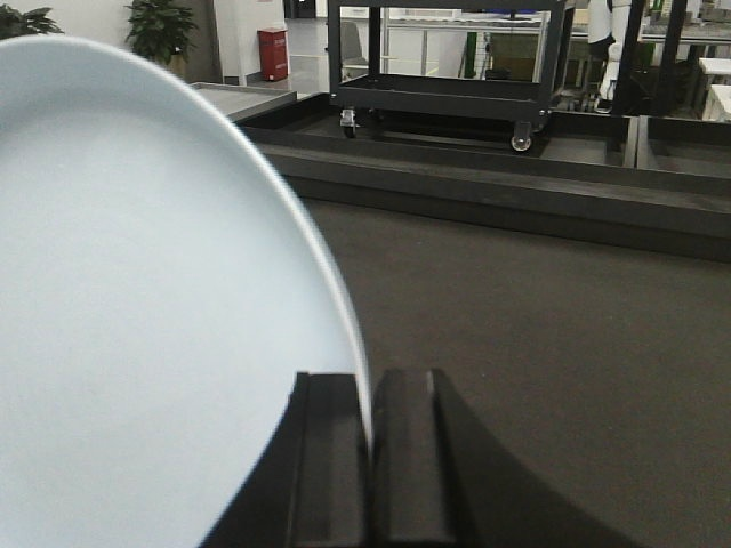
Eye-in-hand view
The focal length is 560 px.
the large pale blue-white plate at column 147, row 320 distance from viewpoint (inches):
6.1
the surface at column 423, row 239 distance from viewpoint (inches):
35.8
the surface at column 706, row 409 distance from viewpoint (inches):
22.2
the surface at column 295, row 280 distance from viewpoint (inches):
5.6
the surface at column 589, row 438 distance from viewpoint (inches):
20.9
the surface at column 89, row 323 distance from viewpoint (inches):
6.3
